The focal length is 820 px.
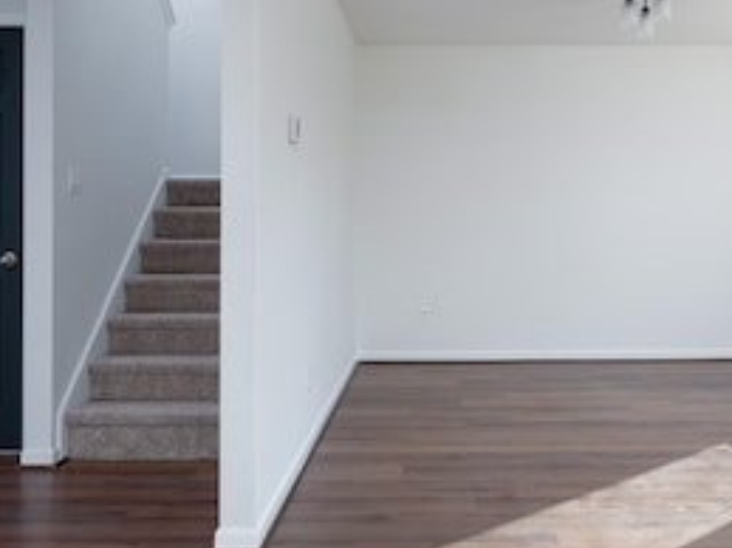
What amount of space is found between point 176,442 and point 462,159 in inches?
126

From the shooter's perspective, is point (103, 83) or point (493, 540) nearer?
point (493, 540)

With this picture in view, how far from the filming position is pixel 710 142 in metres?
6.13

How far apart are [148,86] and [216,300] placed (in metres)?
1.62

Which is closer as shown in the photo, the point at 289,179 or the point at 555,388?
the point at 289,179

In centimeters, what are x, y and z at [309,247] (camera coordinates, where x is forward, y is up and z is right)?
(412, 15, -26)

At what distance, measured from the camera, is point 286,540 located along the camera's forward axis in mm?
3083

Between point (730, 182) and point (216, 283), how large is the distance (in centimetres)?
400

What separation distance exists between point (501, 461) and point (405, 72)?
345 centimetres

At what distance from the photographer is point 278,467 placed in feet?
11.2

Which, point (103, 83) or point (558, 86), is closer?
point (103, 83)

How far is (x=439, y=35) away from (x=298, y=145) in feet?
8.55

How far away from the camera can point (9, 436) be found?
4.32m

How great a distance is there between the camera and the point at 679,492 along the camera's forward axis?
3411mm

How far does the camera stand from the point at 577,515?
3220 mm

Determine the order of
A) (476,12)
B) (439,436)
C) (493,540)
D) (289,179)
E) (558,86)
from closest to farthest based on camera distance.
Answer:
(493,540) < (289,179) < (439,436) < (476,12) < (558,86)

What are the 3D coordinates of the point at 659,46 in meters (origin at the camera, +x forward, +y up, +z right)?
(6.08, 1.78, 2.31)

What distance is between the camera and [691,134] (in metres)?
6.14

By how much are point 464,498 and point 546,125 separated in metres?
3.64

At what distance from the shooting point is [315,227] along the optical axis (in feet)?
14.1

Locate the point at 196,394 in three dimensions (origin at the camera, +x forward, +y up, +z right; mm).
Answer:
(4374, -596, -844)

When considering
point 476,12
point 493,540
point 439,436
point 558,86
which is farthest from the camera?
point 558,86

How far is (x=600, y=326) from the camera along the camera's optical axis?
249 inches
